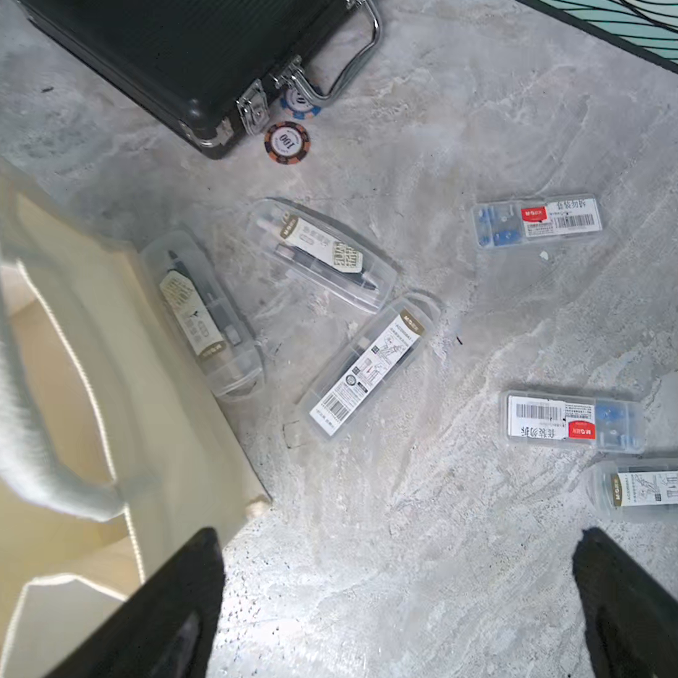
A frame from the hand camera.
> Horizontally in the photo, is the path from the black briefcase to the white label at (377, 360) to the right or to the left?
right
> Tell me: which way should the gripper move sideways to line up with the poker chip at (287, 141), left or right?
left
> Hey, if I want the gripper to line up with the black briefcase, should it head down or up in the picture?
up
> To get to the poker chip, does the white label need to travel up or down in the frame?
up
